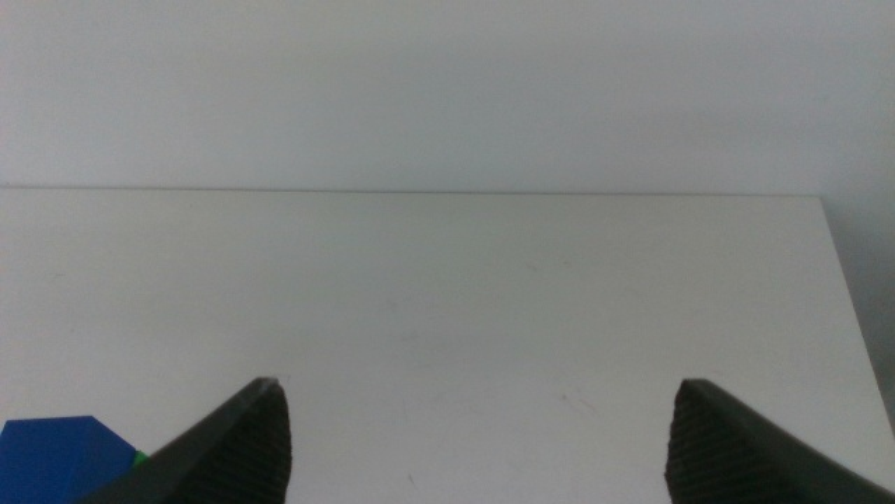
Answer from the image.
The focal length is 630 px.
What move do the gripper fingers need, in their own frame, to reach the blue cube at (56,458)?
8.5 inches left; 5.9 inches down; 7.0 inches forward.
